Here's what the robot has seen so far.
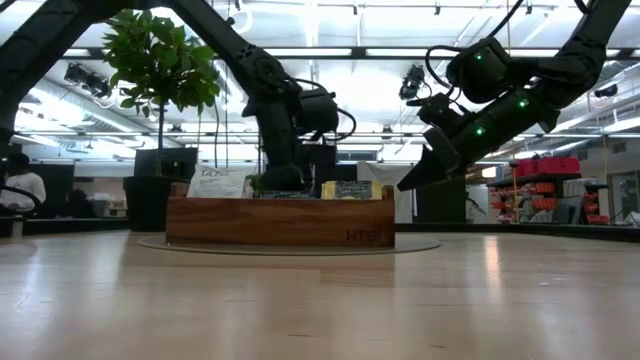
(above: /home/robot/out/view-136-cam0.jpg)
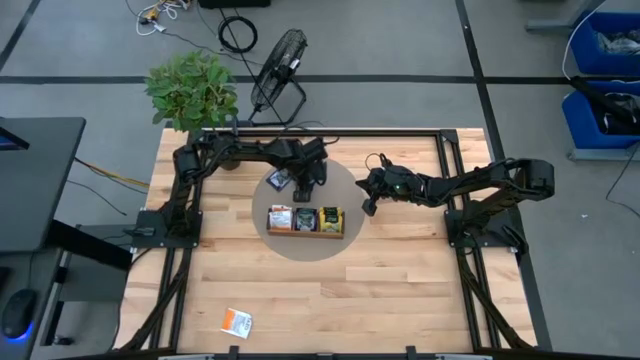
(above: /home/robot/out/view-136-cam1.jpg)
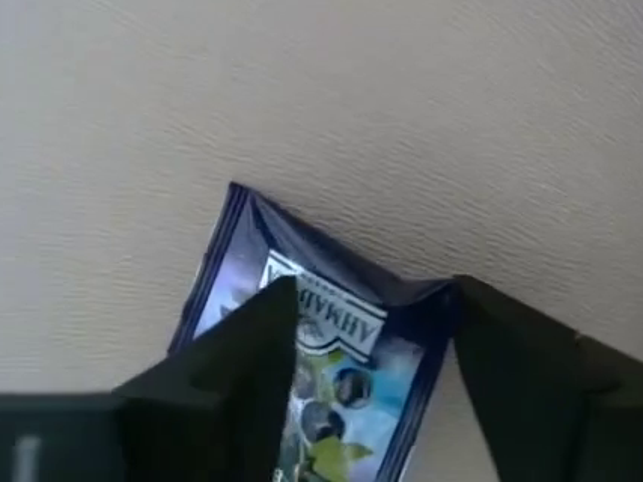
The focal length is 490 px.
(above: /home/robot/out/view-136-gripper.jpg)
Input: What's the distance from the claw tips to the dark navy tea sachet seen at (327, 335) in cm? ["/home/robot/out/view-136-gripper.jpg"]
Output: around 1.9 centimetres
